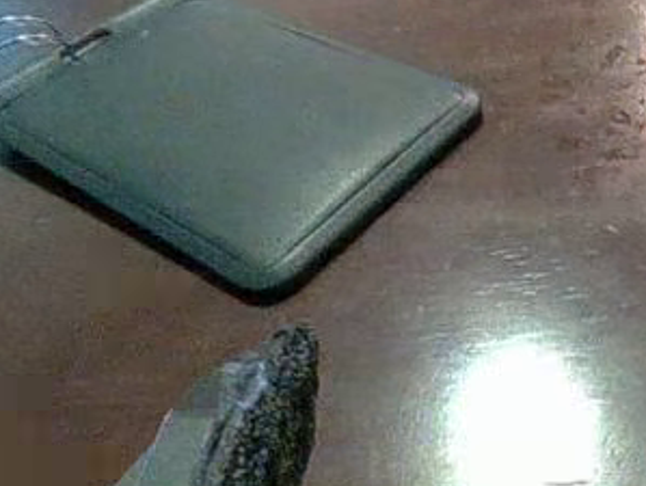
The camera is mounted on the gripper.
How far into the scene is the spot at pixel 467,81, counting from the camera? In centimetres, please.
Roughly 18.8cm.
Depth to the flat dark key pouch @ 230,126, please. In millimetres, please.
Roughly 183mm.
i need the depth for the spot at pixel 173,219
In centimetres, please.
Roughly 16.5cm.
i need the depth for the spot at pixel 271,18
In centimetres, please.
Roughly 21.7cm.
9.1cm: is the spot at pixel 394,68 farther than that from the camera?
Yes.
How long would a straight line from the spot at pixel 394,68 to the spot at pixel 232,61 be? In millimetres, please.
Roughly 37mm.
